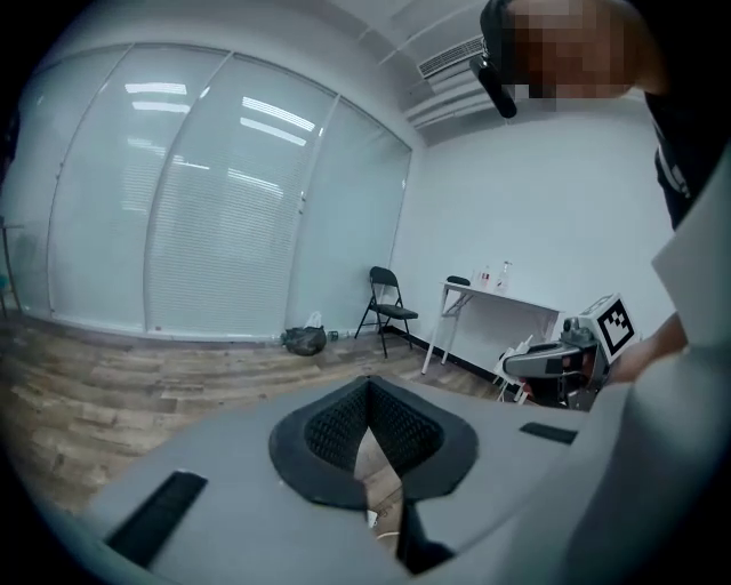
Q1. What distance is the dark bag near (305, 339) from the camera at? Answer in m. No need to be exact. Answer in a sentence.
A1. The range from the camera to the dark bag near (305, 339) is 1.3 m.

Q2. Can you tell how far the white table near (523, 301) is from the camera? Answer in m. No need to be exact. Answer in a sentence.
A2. The distance between the camera and the white table near (523, 301) comes out to 0.7 m.

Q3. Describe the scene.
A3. A wide fisheye view shows a room with a wood-look floor, frosted glass panels on the left and a plain white wall. Some furniture and a bag stand near the far corner, while a person with a blurred face leans in from the right beside a device bearing a black-and-white square marker. Dark textured gripper fingers and a grey body fill the foreground.

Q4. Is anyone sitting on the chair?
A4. No, the chair is empty.

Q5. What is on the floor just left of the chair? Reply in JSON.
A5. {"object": "dark plastic bag"}

